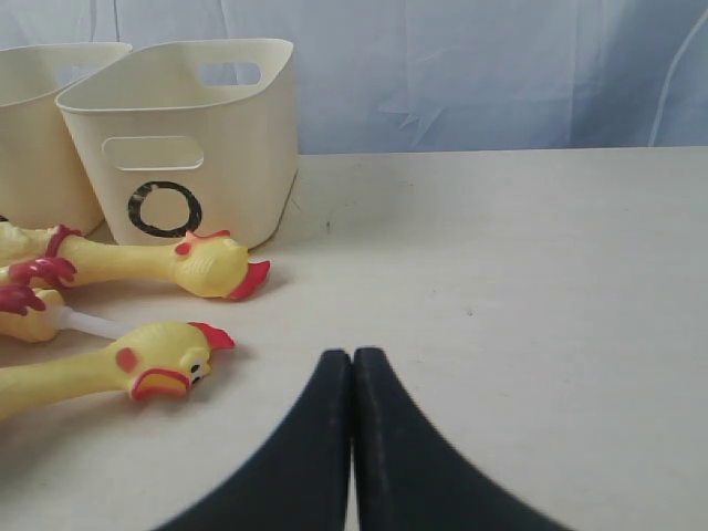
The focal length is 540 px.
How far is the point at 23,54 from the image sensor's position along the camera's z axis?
2.117 ft

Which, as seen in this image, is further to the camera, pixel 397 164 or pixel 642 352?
pixel 397 164

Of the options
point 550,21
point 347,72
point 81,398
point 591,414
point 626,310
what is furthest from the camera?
point 347,72

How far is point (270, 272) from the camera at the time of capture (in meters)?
0.480

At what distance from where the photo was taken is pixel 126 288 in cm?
47.2

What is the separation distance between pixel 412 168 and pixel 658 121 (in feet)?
1.244

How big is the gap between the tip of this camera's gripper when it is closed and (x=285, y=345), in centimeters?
28.6

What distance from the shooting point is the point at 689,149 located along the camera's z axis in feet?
2.119

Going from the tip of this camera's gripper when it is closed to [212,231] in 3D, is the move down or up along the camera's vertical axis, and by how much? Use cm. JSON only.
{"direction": "up", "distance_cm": 4.2}

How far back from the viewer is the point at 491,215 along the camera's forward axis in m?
0.544

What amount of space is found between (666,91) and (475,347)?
56.4 cm

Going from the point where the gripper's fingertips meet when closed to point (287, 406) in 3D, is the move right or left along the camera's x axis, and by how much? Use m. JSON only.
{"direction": "left", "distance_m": 0.041}

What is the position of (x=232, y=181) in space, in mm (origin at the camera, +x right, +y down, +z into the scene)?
(-101, -52, 460)

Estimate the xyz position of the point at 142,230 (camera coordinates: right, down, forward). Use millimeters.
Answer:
(-187, -11, 487)

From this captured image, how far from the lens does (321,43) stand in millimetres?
759

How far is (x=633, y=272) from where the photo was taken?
44.8 centimetres

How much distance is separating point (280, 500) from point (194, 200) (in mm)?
426

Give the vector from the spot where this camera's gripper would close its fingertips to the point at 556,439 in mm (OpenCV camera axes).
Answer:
(119, 82, 198)

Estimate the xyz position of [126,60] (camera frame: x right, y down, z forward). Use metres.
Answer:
(-0.236, -0.191, 0.576)

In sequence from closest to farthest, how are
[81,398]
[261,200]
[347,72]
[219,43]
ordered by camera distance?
1. [81,398]
2. [261,200]
3. [219,43]
4. [347,72]

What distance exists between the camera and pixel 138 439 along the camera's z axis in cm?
33.6

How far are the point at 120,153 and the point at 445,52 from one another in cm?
46.8

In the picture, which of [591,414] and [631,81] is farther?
[631,81]

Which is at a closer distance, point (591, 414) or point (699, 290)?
point (591, 414)

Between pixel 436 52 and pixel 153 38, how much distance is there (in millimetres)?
405

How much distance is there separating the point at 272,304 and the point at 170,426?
0.127 metres

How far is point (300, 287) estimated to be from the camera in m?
0.458
